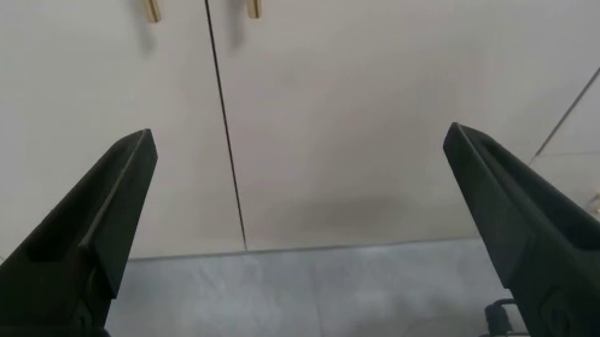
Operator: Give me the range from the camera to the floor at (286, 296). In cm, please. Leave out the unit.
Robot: 81.1
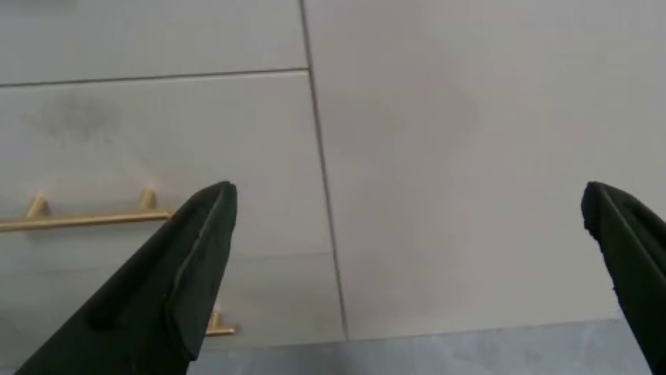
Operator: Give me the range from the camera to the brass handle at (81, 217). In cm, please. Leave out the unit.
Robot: 44.8
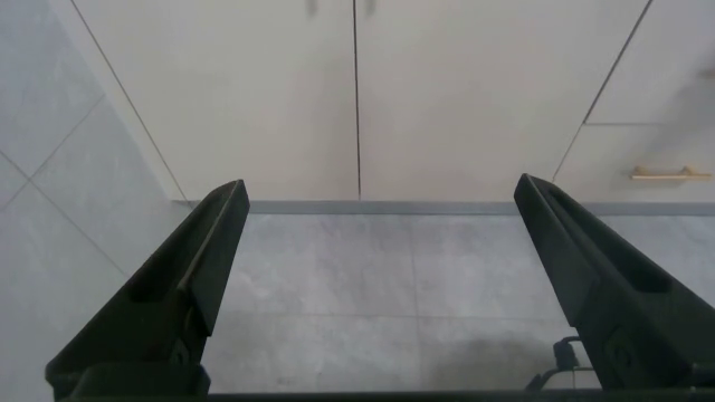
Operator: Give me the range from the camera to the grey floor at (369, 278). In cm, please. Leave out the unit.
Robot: 91.1
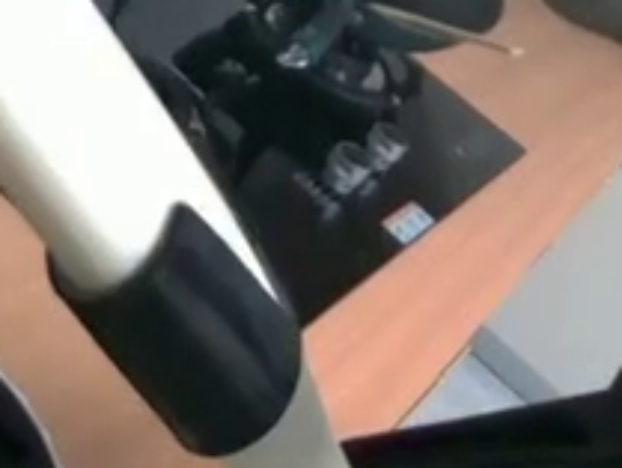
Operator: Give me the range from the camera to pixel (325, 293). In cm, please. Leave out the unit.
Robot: 72.9
